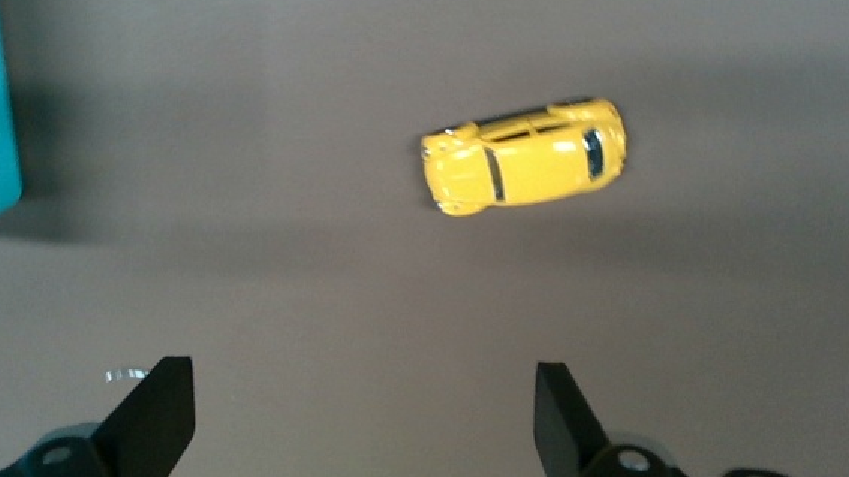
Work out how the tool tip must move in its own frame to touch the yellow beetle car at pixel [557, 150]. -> Right 8.7 cm / up 6.4 cm / forward 12.8 cm.
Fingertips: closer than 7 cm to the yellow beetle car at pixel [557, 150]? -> No.
